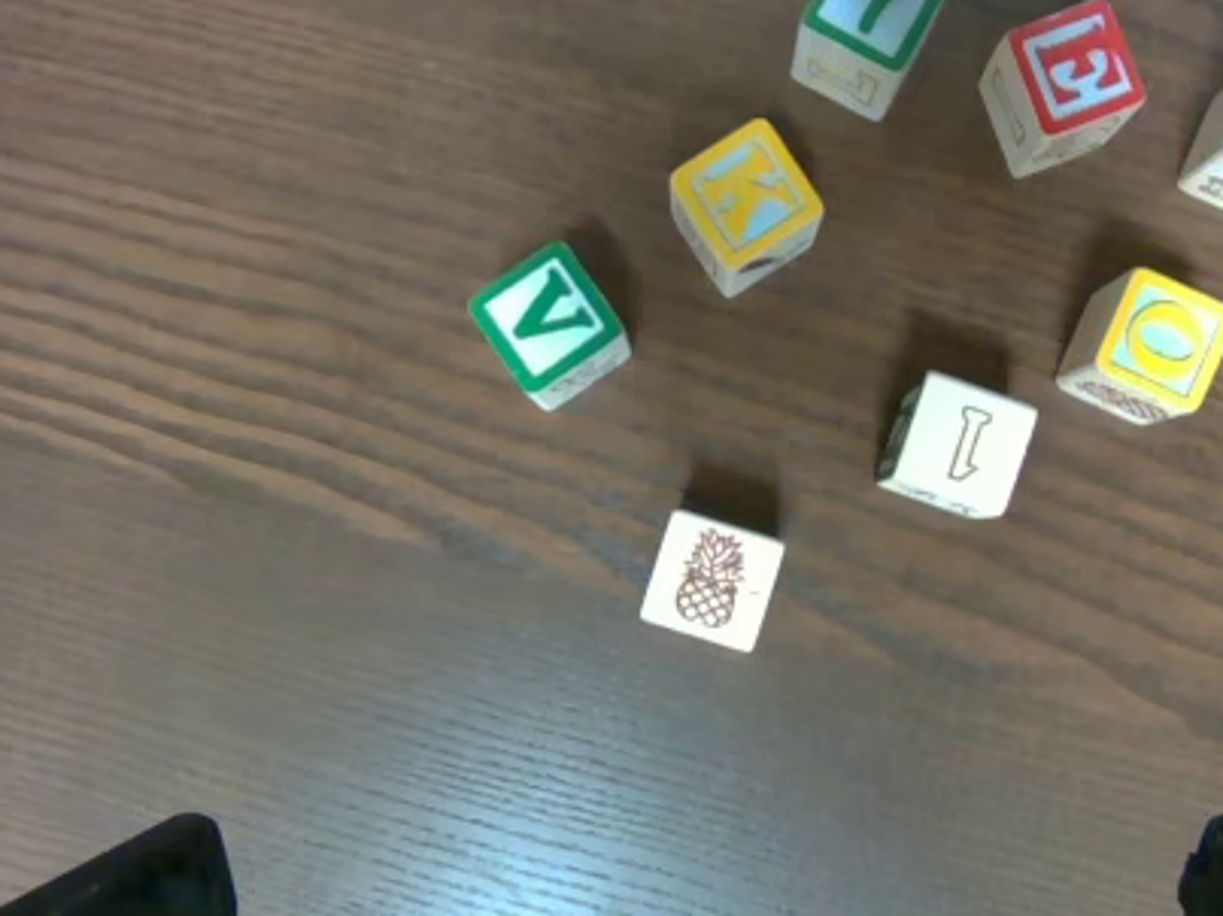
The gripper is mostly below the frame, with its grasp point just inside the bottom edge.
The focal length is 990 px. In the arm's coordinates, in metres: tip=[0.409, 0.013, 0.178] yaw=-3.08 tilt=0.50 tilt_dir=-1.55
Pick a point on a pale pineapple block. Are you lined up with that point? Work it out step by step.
Pale pineapple block: pixel (717, 574)
Going straight down, the gripper lands at: (682, 674)
Error right in the picture ≈ 0.009 m
Error up in the picture ≈ 0.029 m
Picture right, in the arm's axes = (cos(yaw), sin(yaw)) = (cos(-3.08), sin(-3.08)) = (-0.998, -0.062)
Picture up, in the arm's axes = (-sin(yaw), cos(yaw)) = (0.062, -0.998)
Move = error right × picture right + error up × picture up = 0.009 × (-0.998, -0.062) + 0.029 × (0.062, -0.998) = (-0.007, -0.030) m
Target = tip + move = (0.409, 0.013) + (-0.007, -0.030) = (0.402, -0.017) m
Distance to move = √((-0.007)² + (-0.030)²) = 0.031 m
Lined up (within 0.02 m)? 0.031 ≥ 0.02, so no
